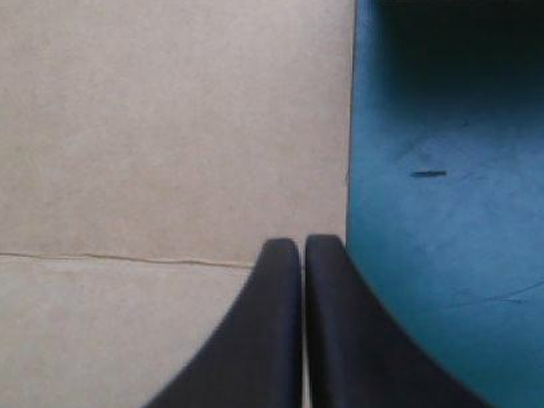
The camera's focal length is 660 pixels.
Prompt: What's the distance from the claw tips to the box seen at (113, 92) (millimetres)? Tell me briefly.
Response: 102 mm.

